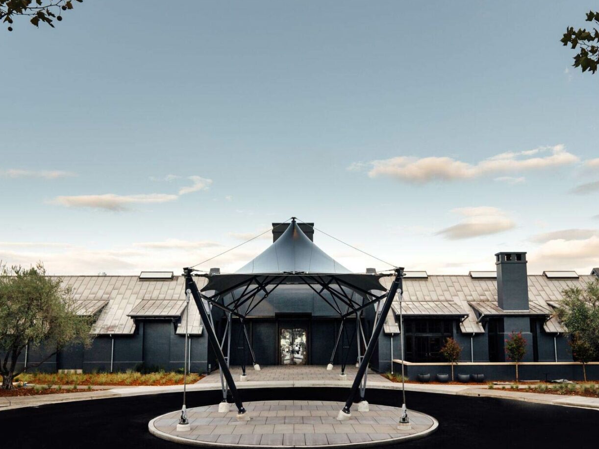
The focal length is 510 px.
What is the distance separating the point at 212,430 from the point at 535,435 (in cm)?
984

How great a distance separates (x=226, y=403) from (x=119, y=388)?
10390 millimetres

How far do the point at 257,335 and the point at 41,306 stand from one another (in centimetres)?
1530

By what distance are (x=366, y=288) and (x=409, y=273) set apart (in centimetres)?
1777

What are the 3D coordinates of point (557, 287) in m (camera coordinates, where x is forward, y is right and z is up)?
(36.44, 18.52, -4.54)

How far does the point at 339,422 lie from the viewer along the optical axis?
1630 centimetres

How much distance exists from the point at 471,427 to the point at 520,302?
18.1 metres

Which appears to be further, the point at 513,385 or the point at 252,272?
the point at 513,385

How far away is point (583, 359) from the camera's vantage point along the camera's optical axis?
27447 millimetres

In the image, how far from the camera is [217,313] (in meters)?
32.9

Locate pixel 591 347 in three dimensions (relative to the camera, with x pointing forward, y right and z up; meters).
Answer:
(27.20, 15.63, -6.59)

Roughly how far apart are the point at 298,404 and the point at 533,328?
19.7 metres

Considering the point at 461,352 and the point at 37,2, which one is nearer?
the point at 37,2

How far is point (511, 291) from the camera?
3248 cm

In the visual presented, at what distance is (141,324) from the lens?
31.3 meters

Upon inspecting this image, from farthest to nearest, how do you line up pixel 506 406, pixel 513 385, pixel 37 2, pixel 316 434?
pixel 513 385
pixel 506 406
pixel 316 434
pixel 37 2

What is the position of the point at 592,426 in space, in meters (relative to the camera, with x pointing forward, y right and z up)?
(16.82, 9.72, -6.71)

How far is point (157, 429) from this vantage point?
50.7 ft

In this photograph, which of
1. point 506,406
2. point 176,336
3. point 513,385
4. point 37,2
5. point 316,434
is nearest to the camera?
point 37,2

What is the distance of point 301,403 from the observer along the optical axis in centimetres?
1994

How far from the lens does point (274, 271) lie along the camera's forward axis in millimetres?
17425

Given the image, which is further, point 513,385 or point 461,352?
point 461,352

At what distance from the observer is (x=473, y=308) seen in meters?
33.6
